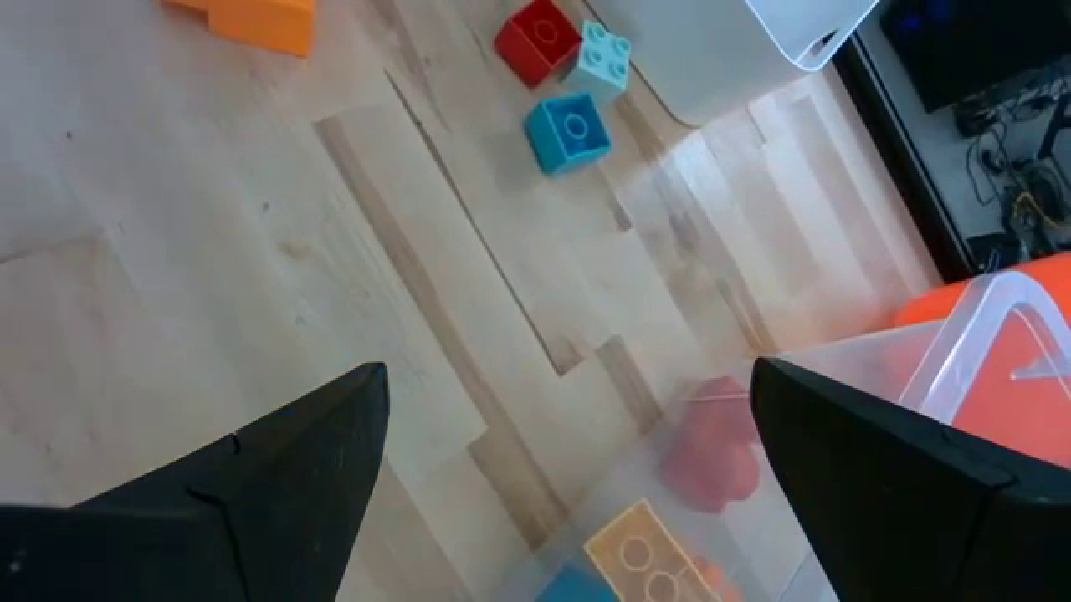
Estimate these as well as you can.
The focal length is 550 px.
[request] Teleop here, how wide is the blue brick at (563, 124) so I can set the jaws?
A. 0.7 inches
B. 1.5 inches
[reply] B.
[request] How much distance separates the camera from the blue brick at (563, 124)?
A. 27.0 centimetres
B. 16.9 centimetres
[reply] A.
